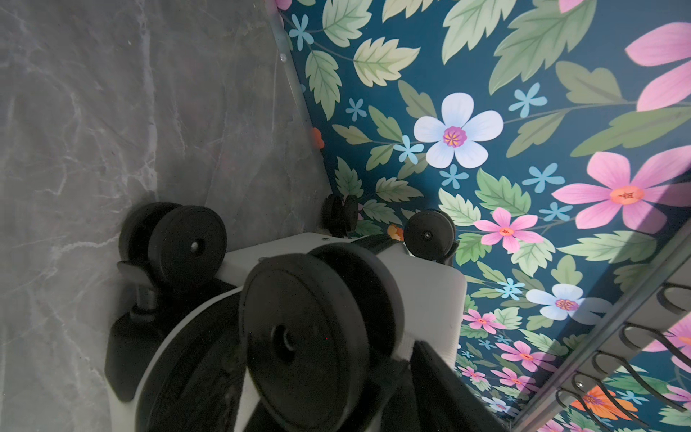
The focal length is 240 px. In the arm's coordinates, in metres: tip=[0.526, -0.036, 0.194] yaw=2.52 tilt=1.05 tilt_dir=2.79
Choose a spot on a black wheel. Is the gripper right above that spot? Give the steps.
Black wheel: at (310, 337)
Spot straight below the gripper: (160, 279)
Error right in the picture ≈ -0.013 m, after correcting for the viewing angle (in raw pixels, the point is right of the landing spot)
Error up in the picture ≈ 0.018 m, after correcting for the viewing angle (in raw pixels, the point is below the landing spot)
Picture right, in the arm's axes = (cos(yaw), sin(yaw)) = (cos(2.52), sin(2.52)) = (-0.813, 0.582)
Picture up, in the arm's axes = (-sin(yaw), cos(yaw)) = (-0.582, -0.813)
Move = error right × picture right + error up × picture up = -0.013 × (-0.813, 0.582) + 0.018 × (-0.582, -0.813) = (0.000, -0.022) m
Target = tip + move = (0.526, -0.036) + (0.000, -0.022) = (0.526, -0.058) m
Length of the move = √(0.000² + (-0.022)²) = 0.022 m
Lined up (within 0.02 m)? 0.022 ≥ 0.02, so no
